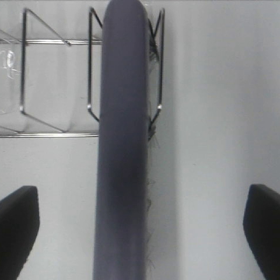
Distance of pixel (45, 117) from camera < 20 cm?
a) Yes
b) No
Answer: b
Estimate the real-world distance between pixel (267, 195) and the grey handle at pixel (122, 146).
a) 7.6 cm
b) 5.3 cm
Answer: a
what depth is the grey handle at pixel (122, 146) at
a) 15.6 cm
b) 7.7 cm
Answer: a
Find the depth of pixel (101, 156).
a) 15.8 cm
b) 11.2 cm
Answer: a
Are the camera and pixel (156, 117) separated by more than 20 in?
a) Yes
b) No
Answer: b
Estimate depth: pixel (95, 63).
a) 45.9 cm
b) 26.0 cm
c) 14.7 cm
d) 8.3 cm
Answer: b
